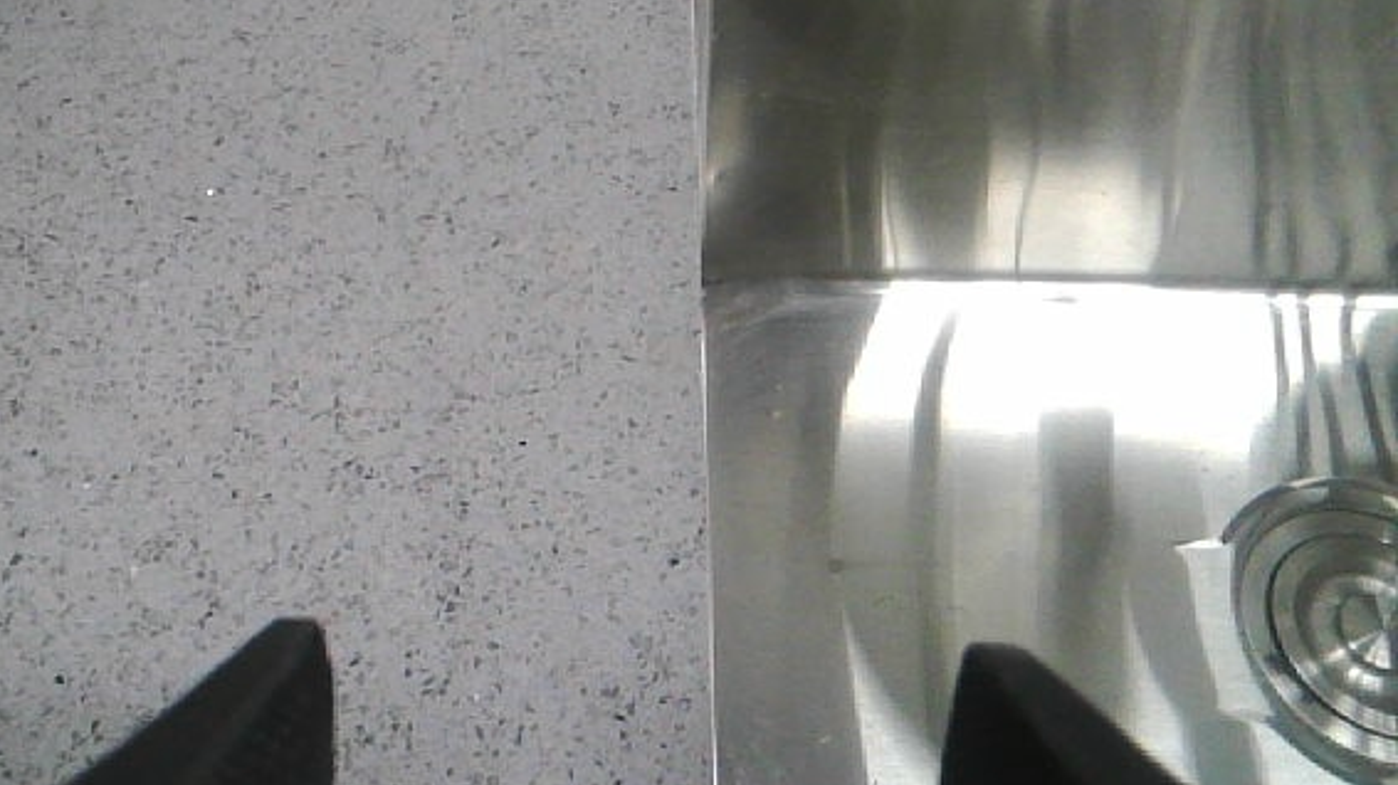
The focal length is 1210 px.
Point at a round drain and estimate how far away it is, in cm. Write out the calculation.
Position in the image: (1312, 541)
Endpoints: (1312, 482), (1312, 754)
Size in the image = 754 − 482 = 272 px
Real size ≈ 11.8 cm
Distance = focal length × real size / size in the image = 1210 × 11.8 / 272 = 52.5 cm
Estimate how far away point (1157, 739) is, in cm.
47.4
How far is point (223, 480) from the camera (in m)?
0.301
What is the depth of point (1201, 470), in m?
0.530
